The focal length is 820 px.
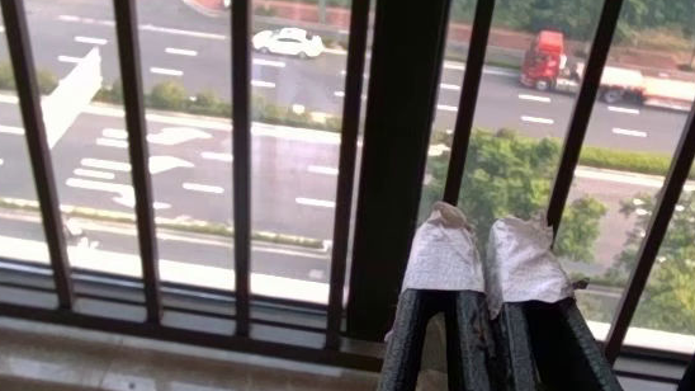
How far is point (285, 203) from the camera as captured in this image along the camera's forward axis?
3.707ft

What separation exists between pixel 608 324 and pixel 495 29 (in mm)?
489

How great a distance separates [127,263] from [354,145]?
41.3 centimetres

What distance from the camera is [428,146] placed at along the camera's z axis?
101.9 cm

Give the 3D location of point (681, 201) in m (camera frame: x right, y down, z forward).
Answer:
(0.426, 0.007, 1.025)

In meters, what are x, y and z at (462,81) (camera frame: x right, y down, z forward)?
(0.135, -0.131, 0.971)

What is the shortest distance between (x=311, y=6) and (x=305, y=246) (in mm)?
363

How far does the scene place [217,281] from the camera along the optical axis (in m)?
1.235

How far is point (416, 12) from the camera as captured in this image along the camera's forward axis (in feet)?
2.941

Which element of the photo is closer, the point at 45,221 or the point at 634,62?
the point at 634,62

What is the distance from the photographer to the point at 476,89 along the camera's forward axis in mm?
972

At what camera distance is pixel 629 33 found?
0.902 metres

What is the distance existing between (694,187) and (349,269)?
1.555 ft

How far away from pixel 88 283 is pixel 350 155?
45.9 cm

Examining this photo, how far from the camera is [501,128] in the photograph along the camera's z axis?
100.6 cm

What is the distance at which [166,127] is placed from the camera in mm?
1073

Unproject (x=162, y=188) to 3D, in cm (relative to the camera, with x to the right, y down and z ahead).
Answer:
(-24.5, -0.7, 114.0)

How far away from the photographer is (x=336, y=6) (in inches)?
36.94

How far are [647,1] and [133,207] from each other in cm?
71.1

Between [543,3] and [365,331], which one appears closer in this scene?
[543,3]
